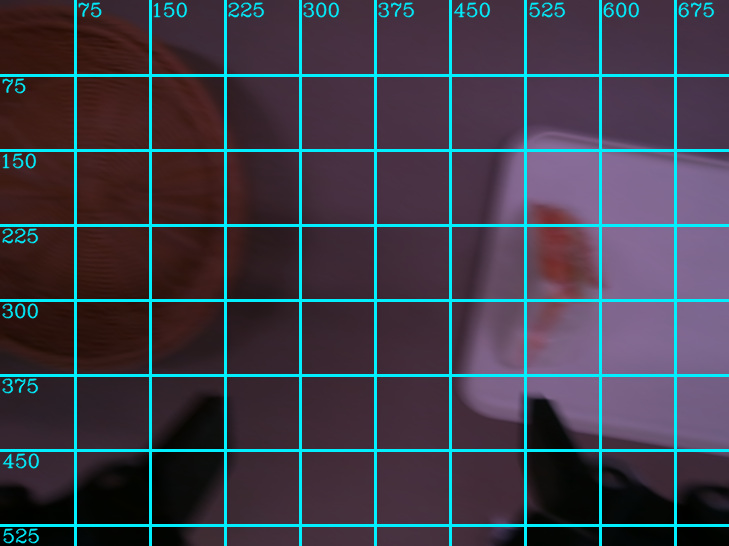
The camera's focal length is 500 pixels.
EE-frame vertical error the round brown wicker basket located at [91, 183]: 5.7 centimeters up
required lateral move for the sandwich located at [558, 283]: Right
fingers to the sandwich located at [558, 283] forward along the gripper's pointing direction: 19.2 centimeters
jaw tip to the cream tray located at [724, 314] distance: 41.3 centimeters
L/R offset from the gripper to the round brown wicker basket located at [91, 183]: 27.2 centimeters left
